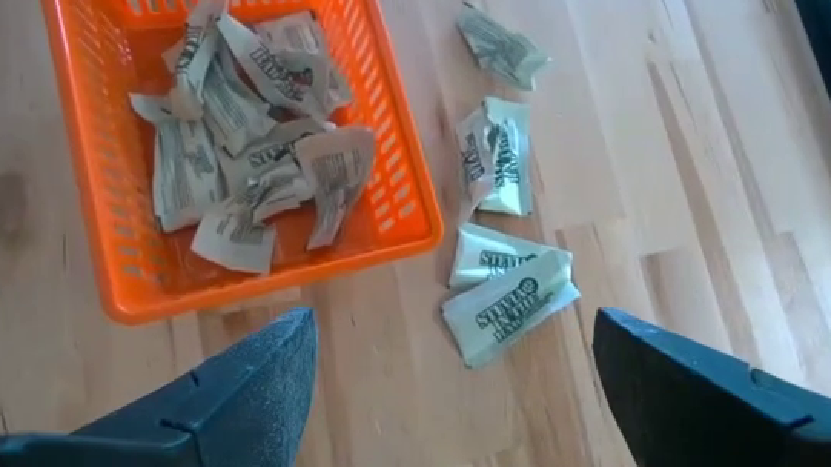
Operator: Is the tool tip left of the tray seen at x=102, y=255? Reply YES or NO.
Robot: NO
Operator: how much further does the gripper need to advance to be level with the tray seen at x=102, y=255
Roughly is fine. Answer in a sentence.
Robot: The fingertips would come level with the tray seen at x=102, y=255 after a forward move of 0.04 metres.
